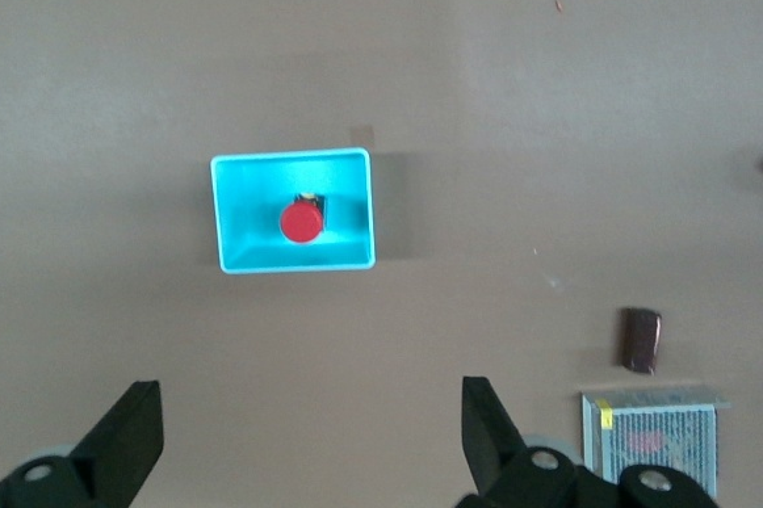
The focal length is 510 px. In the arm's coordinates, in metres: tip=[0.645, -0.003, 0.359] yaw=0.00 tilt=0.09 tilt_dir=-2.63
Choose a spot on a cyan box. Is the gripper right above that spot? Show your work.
Cyan box: pixel (256, 236)
Spot straight below the gripper: (365, 211)
Offset right in the picture: about -0.116 m
Offset up in the picture: about -0.026 m
Picture right, in the arm's axes = (cos(yaw), sin(yaw)) = (cos(0.00), sin(0.00)) = (1.000, 0.000)
Picture up, in the arm's axes = (-sin(yaw), cos(yaw)) = (0.000, 1.000)
Move = offset right * picture right + offset up * picture up = -0.116 * (1.000, 0.000) + (-0.026) * (0.000, 1.000) = (-0.116, -0.026) m
Target = tip + move = (0.645, -0.003) + (-0.116, -0.026) = (0.529, -0.029) m
Length of the move = sqrt((-0.116)^2 + (-0.026)^2) = 0.119 m
Lined up (within 0.02 m)? 0.119 >= 0.02, so no
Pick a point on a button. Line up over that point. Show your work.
Button: pixel (301, 221)
Spot straight below the gripper: (365, 211)
Offset right in the picture: about -0.054 m
Offset up in the picture: about 0.004 m
Picture right, in the arm's axes = (cos(yaw), sin(yaw)) = (cos(0.00), sin(0.00)) = (1.000, 0.000)
Picture up, in the arm's axes = (-sin(yaw), cos(yaw)) = (0.000, 1.000)
Move = offset right * picture right + offset up * picture up = -0.054 * (1.000, 0.000) + 0.004 * (0.000, 1.000) = (-0.054, 0.004) m
Target = tip + move = (0.645, -0.003) + (-0.054, 0.004) = (0.591, 0.001) m
Length of the move = sqrt((-0.054)^2 + 0.004^2) = 0.054 m
Already lined up (within 0.02 m)? 0.054 >= 0.02, so no
